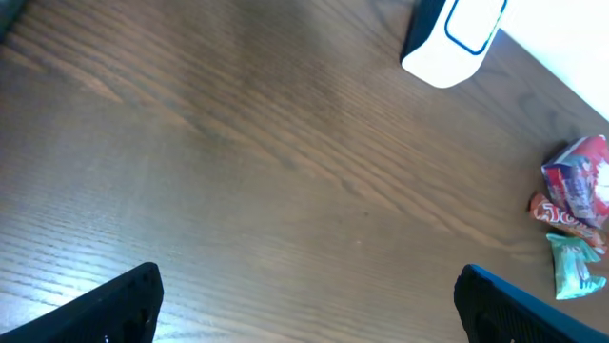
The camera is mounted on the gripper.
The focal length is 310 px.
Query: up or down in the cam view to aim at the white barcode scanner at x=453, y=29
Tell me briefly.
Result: Up, in the camera frame.
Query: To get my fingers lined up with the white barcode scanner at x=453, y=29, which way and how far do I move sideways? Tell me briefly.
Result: 16.9 cm right, more or less.
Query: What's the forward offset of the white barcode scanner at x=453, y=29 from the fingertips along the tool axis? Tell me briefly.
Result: 32.2 cm along the approach axis.
